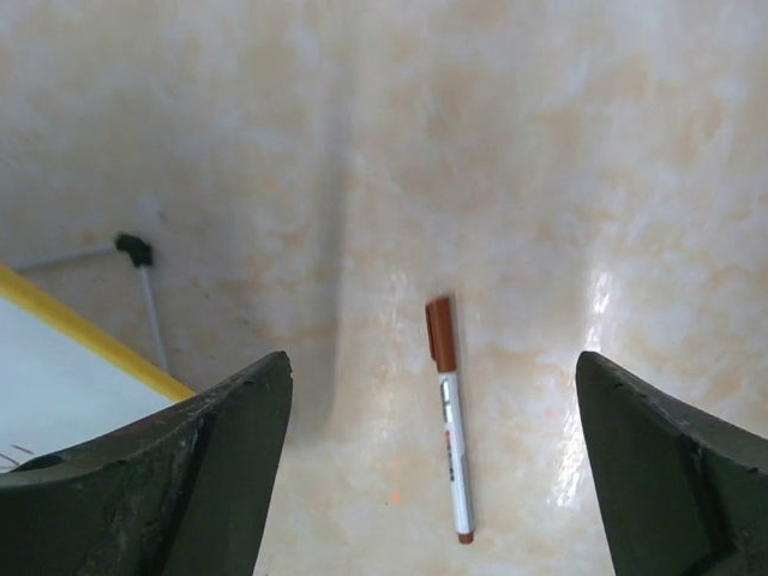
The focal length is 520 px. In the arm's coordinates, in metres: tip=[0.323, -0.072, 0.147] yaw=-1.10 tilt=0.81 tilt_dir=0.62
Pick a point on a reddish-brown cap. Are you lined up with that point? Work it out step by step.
Reddish-brown cap: at (439, 306)
Where the gripper would land if it went straight down: (479, 310)
Error right in the picture ~ -0.022 m
Error up in the picture ~ 0.001 m
Picture right, in the arm's axes = (cos(yaw), sin(yaw)) = (cos(-1.10), sin(-1.10)) = (0.454, -0.891)
Picture up, in the arm's axes = (-sin(yaw), cos(yaw)) = (0.891, 0.454)
Move = error right * picture right + error up * picture up = -0.022 * (0.454, -0.891) + 0.001 * (0.891, 0.454) = (-0.009, 0.020) m
New position = tip + move = (0.323, -0.072) + (-0.009, 0.020) = (0.314, -0.052) m
Distance to move = sqrt((-0.009)**2 + 0.020**2) = 0.022 m
Lined up (within 0.02 m)? 0.022 >= 0.02, so no
